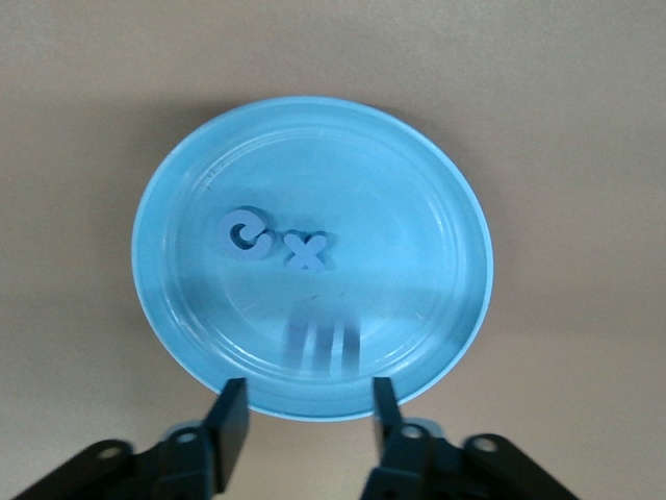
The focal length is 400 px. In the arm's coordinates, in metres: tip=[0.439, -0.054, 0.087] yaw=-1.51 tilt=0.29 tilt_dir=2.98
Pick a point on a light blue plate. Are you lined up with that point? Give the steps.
Light blue plate: at (334, 169)
Going straight down, the gripper lands at: (325, 293)
Offset right in the image ≈ 0.007 m
Offset up in the image ≈ 0.076 m
Image right, in the arm's axes = (cos(yaw), sin(yaw)) = (cos(-1.51), sin(-1.51)) = (0.061, -0.998)
Image up, in the arm's axes = (-sin(yaw), cos(yaw)) = (0.998, 0.061)
Move = offset right * image right + offset up * image up = 0.007 * (0.061, -0.998) + 0.076 * (0.998, 0.061) = (0.076, -0.002) m
Goal = tip + move = (0.439, -0.054) + (0.076, -0.002) = (0.515, -0.056) m
Length of the move = sqrt(0.076^2 + (-0.002)^2) = 0.076 m
Lined up (within 0.02 m)? 0.076 >= 0.02, so no
